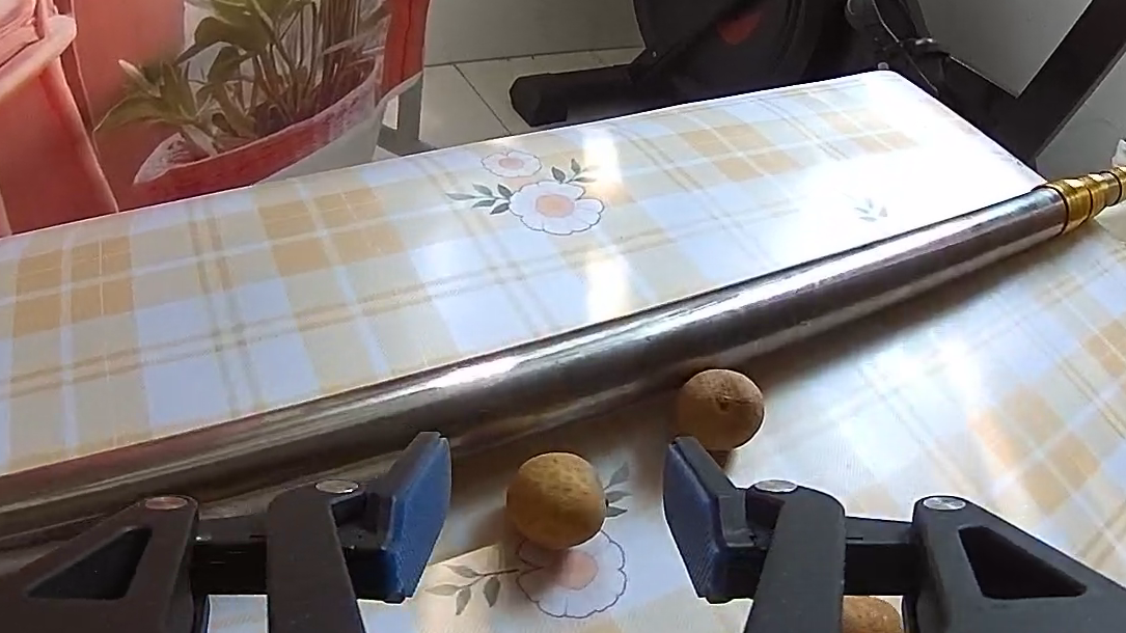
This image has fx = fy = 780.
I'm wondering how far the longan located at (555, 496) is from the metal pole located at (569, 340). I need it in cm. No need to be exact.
5 cm.
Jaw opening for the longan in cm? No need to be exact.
3 cm.
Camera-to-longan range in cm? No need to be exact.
19 cm.
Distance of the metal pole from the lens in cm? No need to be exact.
23 cm.
